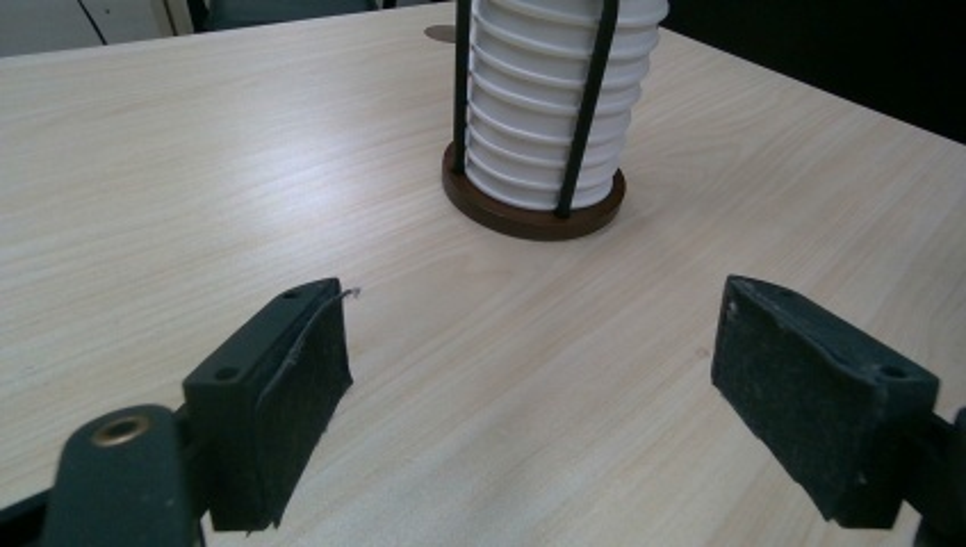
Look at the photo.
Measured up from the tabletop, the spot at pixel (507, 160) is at 37 mm.
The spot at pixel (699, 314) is 0 mm above the tabletop.
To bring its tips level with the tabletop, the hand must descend 82 mm.
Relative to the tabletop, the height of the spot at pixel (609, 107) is 70 mm.
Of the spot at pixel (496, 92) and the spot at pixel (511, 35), the spot at pixel (496, 92) is lower.
